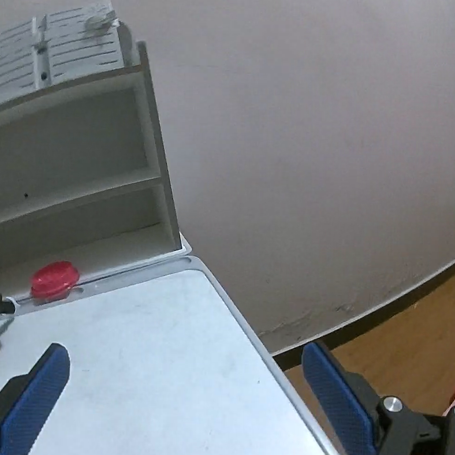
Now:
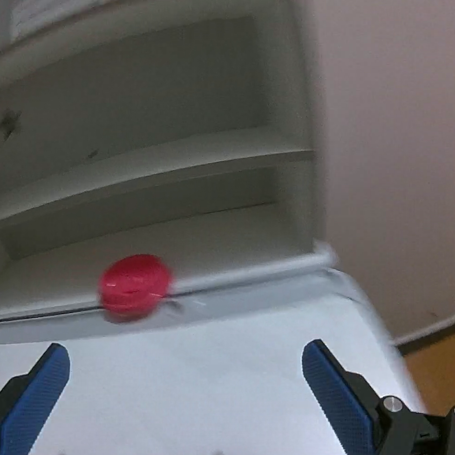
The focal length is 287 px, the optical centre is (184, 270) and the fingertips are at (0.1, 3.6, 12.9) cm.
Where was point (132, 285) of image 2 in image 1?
[52, 279]
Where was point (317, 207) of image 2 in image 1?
[173, 215]
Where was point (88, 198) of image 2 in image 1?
[21, 221]
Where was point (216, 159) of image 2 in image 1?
[107, 188]
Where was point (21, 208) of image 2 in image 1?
out of view
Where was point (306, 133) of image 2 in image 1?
[159, 166]
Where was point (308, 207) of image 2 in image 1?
[169, 216]
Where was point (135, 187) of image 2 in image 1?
[52, 211]
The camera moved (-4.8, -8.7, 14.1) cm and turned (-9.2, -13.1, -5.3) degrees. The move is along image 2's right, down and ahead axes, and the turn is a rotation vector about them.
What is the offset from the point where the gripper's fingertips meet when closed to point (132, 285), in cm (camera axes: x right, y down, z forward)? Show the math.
In image 1: (52, 279)
Lens distortion: noticeable, but triangulation still works here
Corrected for the turn = (52, 279) rotated by (9.2, 13.1, 5.3) degrees = (126, 225)
Shift in y = 225 - 285 = -60 px
Pixels from centre = 225 - 270 = -45 px
Depth = (focal length · move down - pixels from centre · move ahead) / shift = (287 · (-8.7) - (-45) · 14.1) / (-60) = (-2496.9 - (-634.5)) / (-60) = -1862.4 / (-60) = 31.0 cm
Right of the camera = (x - centre x) · depth / focal length = (132 - 184) · 31.0 / 287 = -5.6 cm
Down from the camera = (y - centre y) · depth / focal length = (285 - 270) · 31.0 / 287 = 1.6 cm
Offset = (right, down, depth) - fingertips = (-5.6, 1.6, 31.0) - (0.1, 3.6, 12.9) = (-5.7, -2.0, 18.1) cm
Between the fingers? no
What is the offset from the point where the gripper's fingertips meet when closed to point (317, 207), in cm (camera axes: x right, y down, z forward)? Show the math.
In image 1: (173, 215)
Lens distortion: too large to triangulate
Depth by eye ≈ 28.8 cm
Right of the camera ≈ 14.8 cm
Down from the camera ≈ -7.0 cm
Offset = (right, down, depth) - fingertips = (14.8, -7.0, 28.8) - (0.1, 3.6, 12.9) = (14.7, -10.6, 15.9) cm
Between the fingers? no
